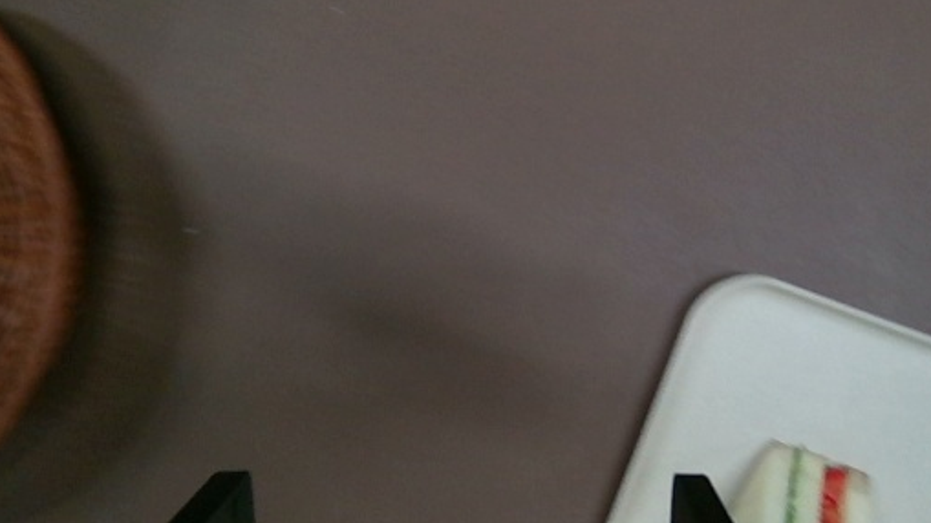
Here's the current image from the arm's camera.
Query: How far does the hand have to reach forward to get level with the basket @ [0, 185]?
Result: approx. 0.221 m
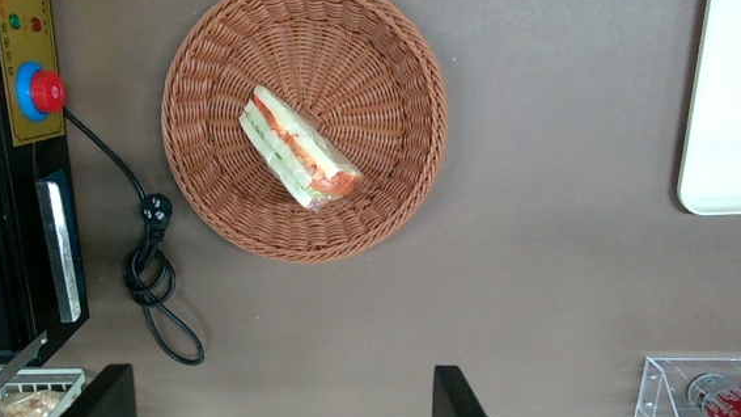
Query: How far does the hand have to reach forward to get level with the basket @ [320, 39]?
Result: approx. 0.404 m
